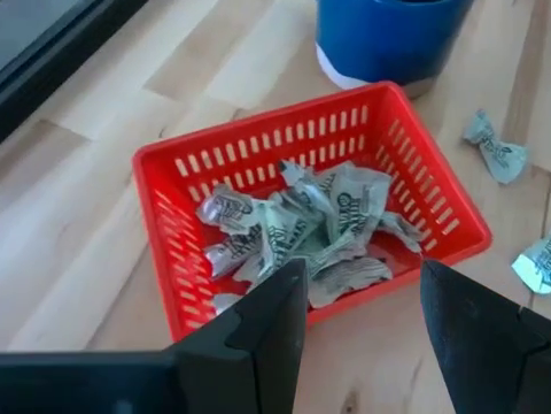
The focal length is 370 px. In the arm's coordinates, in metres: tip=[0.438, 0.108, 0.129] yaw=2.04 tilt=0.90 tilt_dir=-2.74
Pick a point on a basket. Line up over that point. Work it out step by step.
Basket: pixel (304, 119)
Going straight down, the gripper lands at: (333, 350)
Error right in the picture ≈ -0.021 m
Error up in the picture ≈ 0.115 m
Picture right, in the arm's axes = (cos(yaw), sin(yaw)) = (cos(2.04), sin(2.04)) = (-0.452, 0.892)
Picture up, in the arm's axes = (-sin(yaw), cos(yaw)) = (-0.892, -0.452)
Move = error right × picture right + error up × picture up = -0.021 × (-0.452, 0.892) + 0.115 × (-0.892, -0.452) = (-0.093, -0.071) m
Target = tip + move = (0.438, 0.108) + (-0.093, -0.071) = (0.345, 0.037) m
Distance to move = √((-0.093)² + (-0.071)²) = 0.117 m
Lined up already (within 0.02 m)? 0.117 ≥ 0.02, so no
